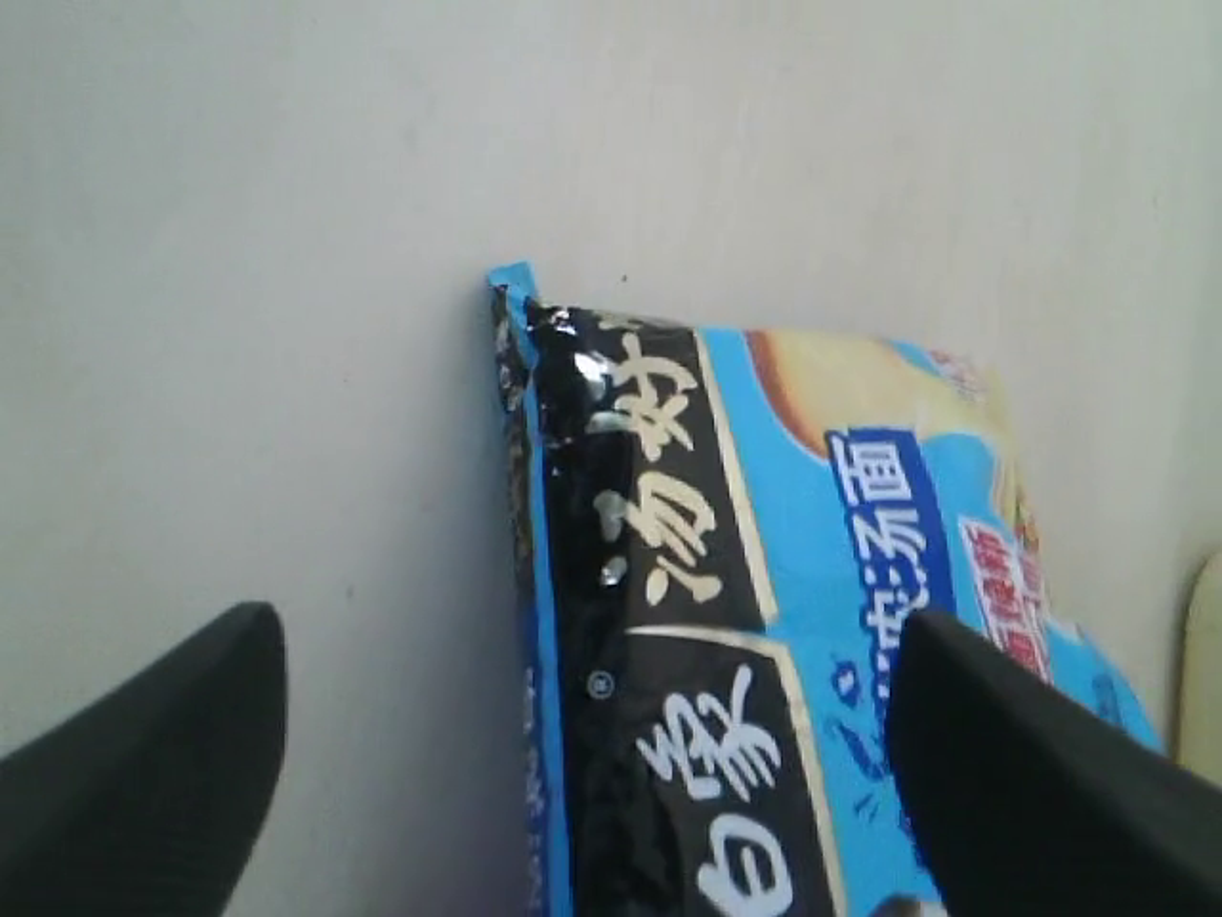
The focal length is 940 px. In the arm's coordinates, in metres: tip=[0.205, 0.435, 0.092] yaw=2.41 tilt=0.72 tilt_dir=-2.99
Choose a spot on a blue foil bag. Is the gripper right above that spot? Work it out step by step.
Blue foil bag: at (802, 575)
Where the gripper would land: (374, 634)
Gap right in the picture: about 0.067 m
Gap up in the picture: about 0.014 m
Picture right, in the arm's axes = (cos(yaw), sin(yaw)) = (cos(2.41), sin(2.41)) = (-0.744, 0.668)
Picture up, in the arm's axes = (-sin(yaw), cos(yaw)) = (-0.668, -0.744)
Move = gap right * picture right + gap up * picture up = 0.067 * (-0.744, 0.668) + 0.014 * (-0.668, -0.744) = (-0.059, 0.034) m
New position = tip + move = (0.205, 0.435) + (-0.059, 0.034) = (0.146, 0.469) m
Length of the move = sqrt((-0.059)^2 + 0.034^2) = 0.068 m
Lined up (within 0.02 m)? 0.068 >= 0.02, so no
